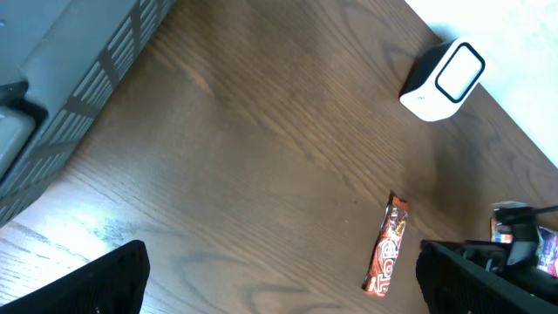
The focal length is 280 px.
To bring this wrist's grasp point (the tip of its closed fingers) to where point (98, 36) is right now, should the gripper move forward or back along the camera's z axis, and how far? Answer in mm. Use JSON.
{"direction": "forward", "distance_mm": 60}

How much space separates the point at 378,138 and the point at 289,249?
24.9 centimetres

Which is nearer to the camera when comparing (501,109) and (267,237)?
(267,237)

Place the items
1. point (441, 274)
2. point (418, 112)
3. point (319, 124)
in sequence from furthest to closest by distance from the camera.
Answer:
1. point (418, 112)
2. point (319, 124)
3. point (441, 274)

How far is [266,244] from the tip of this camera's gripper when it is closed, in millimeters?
349

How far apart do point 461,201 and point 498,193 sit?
0.410 feet

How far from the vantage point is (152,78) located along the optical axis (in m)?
0.36

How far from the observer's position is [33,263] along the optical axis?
322mm

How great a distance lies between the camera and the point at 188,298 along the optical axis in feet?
1.27

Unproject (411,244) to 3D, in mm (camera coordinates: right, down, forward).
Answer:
(249, 168, 542)

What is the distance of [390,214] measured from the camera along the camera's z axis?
0.52 metres

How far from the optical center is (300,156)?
0.45 metres

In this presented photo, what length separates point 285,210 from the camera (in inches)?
17.29

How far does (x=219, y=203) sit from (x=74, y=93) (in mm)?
256

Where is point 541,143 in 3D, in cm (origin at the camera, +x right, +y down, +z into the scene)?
(63.5, -3.4, 68.4)

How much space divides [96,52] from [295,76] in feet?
1.03

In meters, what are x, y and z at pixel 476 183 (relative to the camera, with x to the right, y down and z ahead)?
(0.425, 0.057, 0.611)

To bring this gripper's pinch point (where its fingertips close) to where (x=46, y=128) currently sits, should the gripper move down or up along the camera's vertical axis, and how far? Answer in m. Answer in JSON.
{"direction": "up", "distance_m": 0.050}

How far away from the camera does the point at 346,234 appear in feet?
1.59

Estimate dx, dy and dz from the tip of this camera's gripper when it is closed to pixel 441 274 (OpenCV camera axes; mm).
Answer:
(48, 1, -13)

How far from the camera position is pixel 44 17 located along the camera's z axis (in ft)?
0.94

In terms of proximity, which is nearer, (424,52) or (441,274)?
(441,274)

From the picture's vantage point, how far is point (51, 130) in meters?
0.17

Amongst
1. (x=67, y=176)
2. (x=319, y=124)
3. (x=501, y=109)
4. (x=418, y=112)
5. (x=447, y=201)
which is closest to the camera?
(x=67, y=176)

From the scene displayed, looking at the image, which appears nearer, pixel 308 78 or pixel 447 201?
pixel 308 78

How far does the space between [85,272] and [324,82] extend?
1.421 feet

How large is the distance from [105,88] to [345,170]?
36.2 cm
